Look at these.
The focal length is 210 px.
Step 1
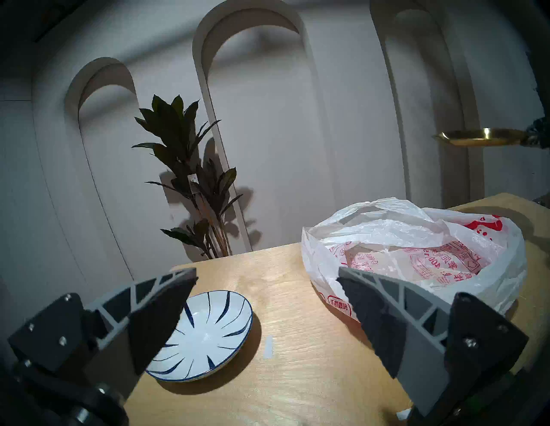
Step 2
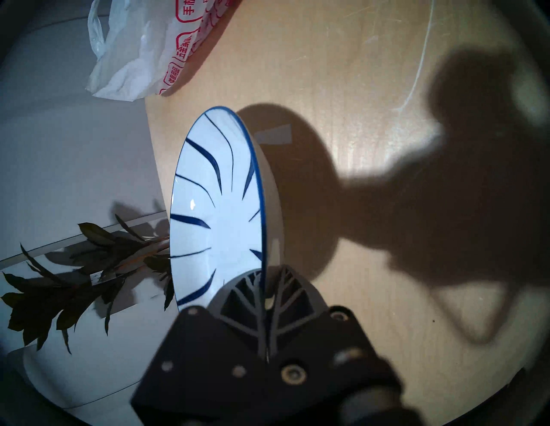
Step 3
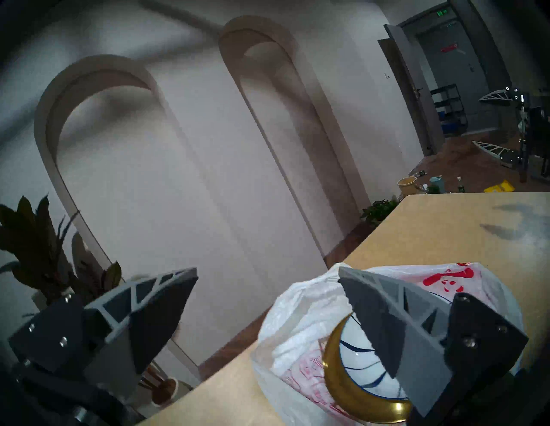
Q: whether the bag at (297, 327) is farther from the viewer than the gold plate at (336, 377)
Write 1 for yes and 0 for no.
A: 1
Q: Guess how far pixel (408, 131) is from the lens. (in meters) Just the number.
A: 2.88
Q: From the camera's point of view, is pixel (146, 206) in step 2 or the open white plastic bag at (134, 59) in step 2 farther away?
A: pixel (146, 206) in step 2
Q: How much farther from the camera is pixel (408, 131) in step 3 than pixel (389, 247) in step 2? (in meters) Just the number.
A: 2.76
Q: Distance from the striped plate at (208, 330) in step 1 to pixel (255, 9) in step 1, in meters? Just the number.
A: 2.05
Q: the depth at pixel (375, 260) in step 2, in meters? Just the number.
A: 0.14
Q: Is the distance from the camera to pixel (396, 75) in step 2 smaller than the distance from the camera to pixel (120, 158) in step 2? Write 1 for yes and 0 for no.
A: 1
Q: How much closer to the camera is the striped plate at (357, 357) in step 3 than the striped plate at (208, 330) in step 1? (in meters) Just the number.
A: 0.06
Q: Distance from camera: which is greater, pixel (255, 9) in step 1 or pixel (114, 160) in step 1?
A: pixel (114, 160) in step 1
